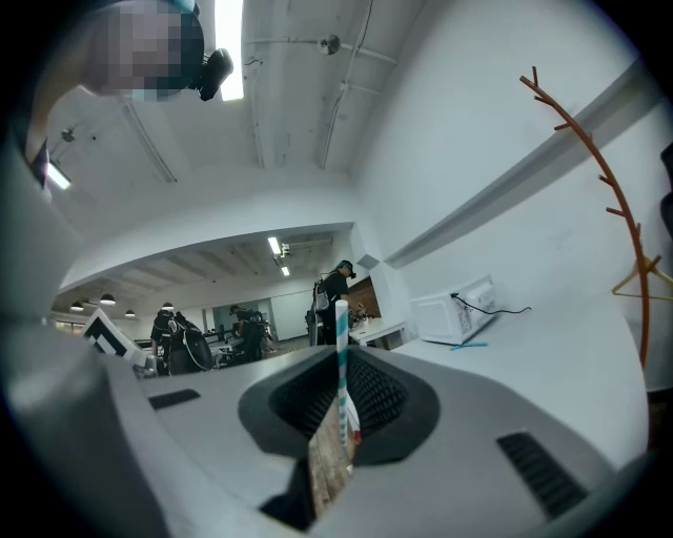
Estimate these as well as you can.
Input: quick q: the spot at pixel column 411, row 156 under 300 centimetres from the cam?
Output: Yep
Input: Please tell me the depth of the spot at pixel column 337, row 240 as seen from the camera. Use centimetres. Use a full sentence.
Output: From the viewpoint of this photo, the spot at pixel column 337, row 240 is 382.8 centimetres away.
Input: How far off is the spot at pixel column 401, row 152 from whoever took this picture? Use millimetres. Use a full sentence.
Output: In camera coordinates, the spot at pixel column 401, row 152 has a depth of 1243 millimetres.
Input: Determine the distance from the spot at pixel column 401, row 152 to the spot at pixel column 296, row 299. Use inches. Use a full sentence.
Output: The distance of the spot at pixel column 401, row 152 from the spot at pixel column 296, row 299 is about 198.8 inches.
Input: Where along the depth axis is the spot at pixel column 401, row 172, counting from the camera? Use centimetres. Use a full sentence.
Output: The range from the camera to the spot at pixel column 401, row 172 is 131.9 centimetres.
